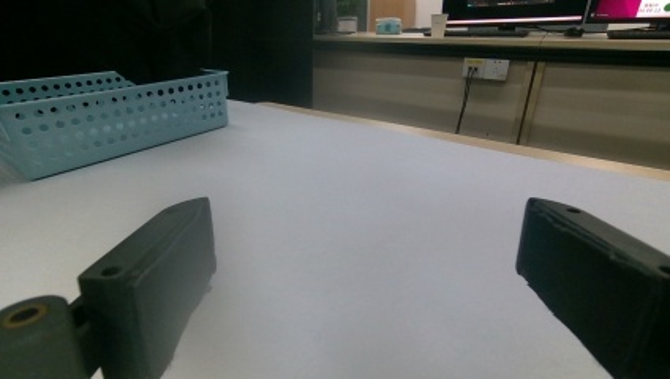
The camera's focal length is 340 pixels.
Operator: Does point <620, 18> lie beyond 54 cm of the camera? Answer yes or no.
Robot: yes
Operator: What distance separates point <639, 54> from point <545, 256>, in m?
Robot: Around 1.474 m, point to point.
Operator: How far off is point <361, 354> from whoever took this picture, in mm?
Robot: 178 mm, roughly.
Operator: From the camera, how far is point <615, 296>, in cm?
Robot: I'd say 6.4 cm.
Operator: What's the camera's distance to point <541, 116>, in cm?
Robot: 134.5 cm.
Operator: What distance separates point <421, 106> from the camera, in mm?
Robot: It's 1580 mm away.
